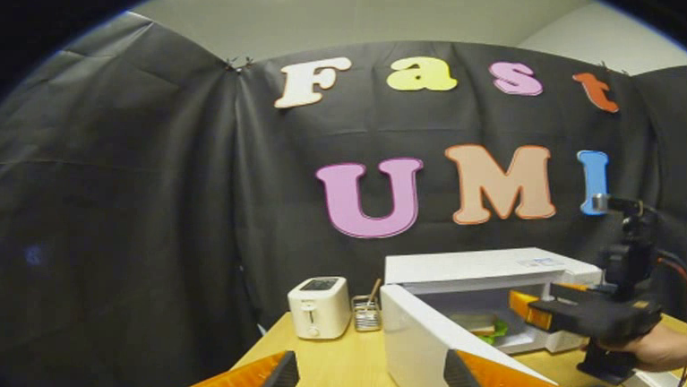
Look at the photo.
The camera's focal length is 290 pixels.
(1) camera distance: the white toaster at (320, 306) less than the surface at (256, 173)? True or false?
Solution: True
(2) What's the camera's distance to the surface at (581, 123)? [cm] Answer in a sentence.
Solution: The camera sees the surface at (581, 123) at a depth of 72.6 cm.
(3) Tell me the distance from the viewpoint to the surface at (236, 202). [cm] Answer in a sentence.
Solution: The distance from the camera to the surface at (236, 202) is 89.1 cm.
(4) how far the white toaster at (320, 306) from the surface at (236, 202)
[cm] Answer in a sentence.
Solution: The vector from the white toaster at (320, 306) to the surface at (236, 202) has a length of 47.8 cm.
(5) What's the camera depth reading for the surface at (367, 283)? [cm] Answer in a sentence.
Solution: The distance from the camera to the surface at (367, 283) is 82.5 cm.
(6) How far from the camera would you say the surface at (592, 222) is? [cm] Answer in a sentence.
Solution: From the lens, the surface at (592, 222) is about 70.6 cm away.
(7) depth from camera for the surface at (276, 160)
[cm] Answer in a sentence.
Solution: The camera sees the surface at (276, 160) at a depth of 88.4 cm.
